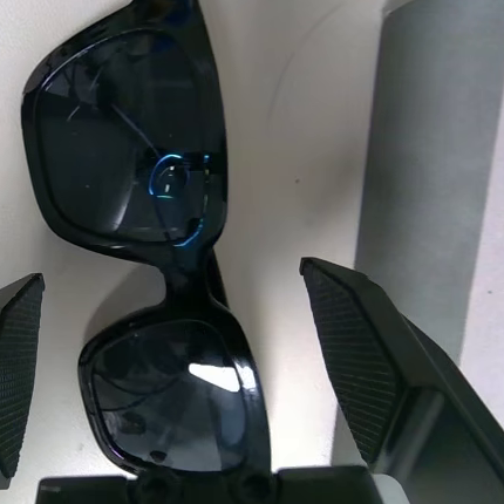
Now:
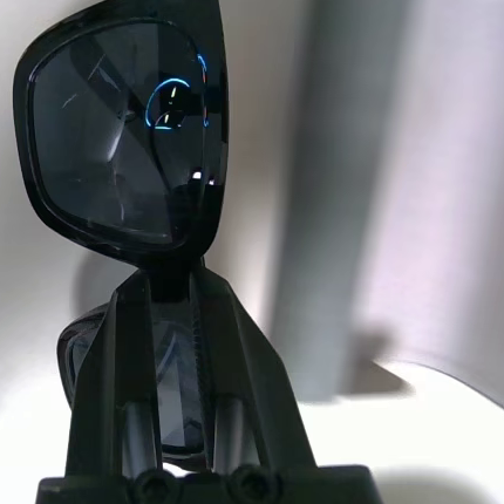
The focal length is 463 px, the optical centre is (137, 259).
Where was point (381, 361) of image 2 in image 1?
hidden
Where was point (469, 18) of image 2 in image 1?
out of view
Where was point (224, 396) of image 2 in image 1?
on the gripper
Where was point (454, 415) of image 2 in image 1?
out of view
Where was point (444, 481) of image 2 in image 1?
out of view
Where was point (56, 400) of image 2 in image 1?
out of view
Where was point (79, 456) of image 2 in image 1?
on the gripper
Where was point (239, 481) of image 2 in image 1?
on the gripper
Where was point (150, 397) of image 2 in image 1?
on the gripper
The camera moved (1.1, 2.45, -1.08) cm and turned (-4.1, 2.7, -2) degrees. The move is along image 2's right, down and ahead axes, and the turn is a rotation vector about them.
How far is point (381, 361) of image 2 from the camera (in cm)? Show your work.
Same point in image 1: hidden, so can't triangulate
Depth by eye ≈ 19.5 cm
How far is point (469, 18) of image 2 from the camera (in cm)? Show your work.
Same point in image 1: out of view, so can't triangulate
Depth by eye ≈ 16.6 cm
